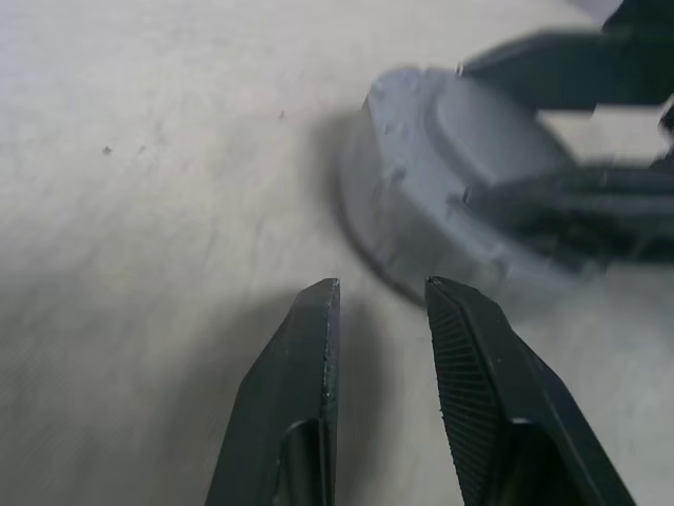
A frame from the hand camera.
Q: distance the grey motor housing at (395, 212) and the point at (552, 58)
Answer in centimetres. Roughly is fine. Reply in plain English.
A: distance from the grey motor housing at (395, 212) to the point at (552, 58) is roughly 8 cm
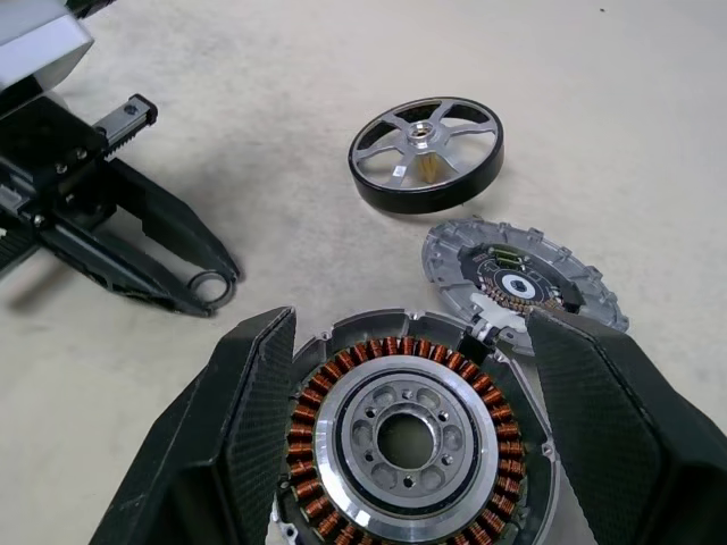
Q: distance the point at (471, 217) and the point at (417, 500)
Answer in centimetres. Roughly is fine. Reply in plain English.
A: distance from the point at (471, 217) to the point at (417, 500) is roughly 14 cm
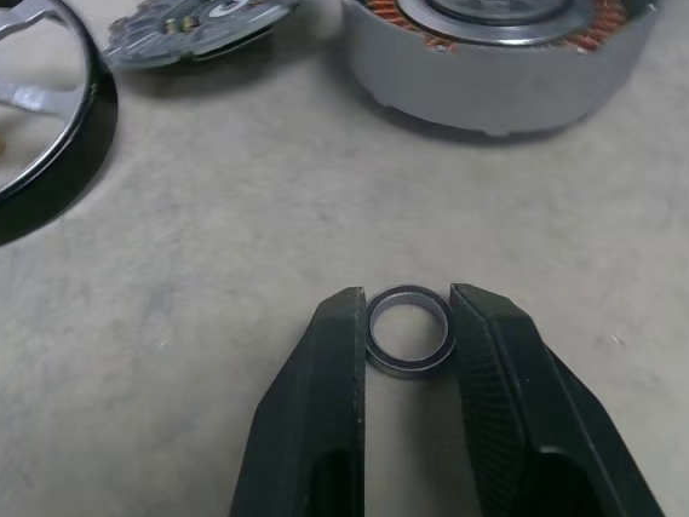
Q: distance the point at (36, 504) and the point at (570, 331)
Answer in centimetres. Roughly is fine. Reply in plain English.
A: distance from the point at (36, 504) to the point at (570, 331) is roughly 11 cm
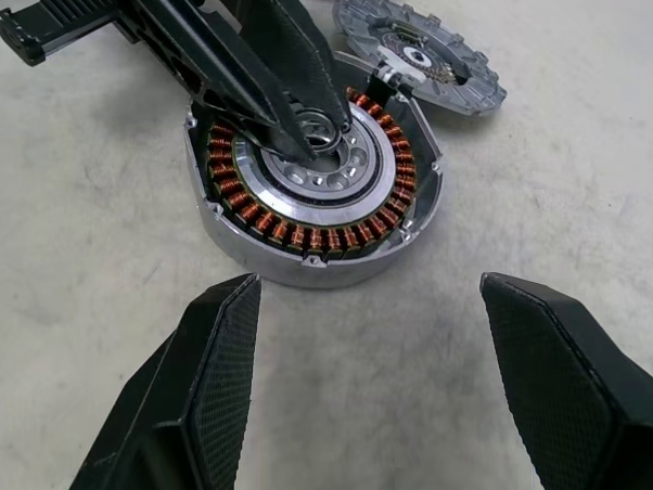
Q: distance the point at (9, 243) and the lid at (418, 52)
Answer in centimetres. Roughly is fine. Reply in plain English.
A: distance from the point at (9, 243) to the lid at (418, 52) is roughly 18 cm
